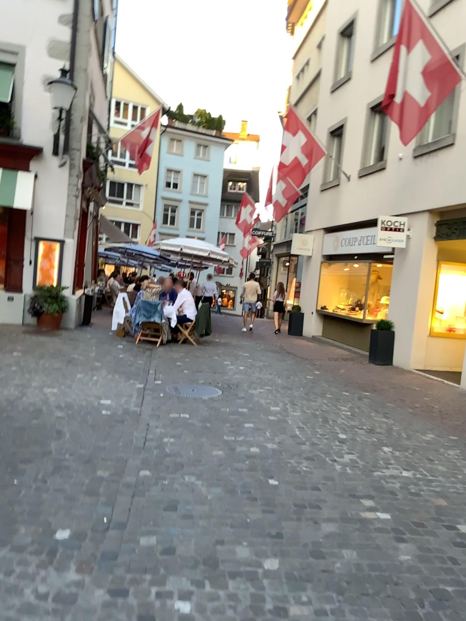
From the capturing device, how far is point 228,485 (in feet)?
11.8

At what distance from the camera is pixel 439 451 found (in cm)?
476

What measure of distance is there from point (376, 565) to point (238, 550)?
2.38 feet

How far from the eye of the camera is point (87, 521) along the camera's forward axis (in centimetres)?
290

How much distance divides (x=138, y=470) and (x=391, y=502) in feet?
5.84

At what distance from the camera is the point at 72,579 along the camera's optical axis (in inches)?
91.9

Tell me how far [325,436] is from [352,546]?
2.08 meters

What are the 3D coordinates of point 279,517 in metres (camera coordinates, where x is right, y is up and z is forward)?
(0.29, -1.31, 3.16)

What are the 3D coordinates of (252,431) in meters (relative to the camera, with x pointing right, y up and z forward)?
(0.19, -1.22, 4.89)

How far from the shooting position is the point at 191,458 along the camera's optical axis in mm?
4078

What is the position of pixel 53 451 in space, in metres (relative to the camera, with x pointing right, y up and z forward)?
(-1.35, -1.12, 3.89)

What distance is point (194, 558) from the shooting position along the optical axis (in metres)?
2.62

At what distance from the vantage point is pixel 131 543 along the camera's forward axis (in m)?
2.72

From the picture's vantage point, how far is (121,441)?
4285 millimetres

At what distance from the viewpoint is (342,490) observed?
3652 millimetres
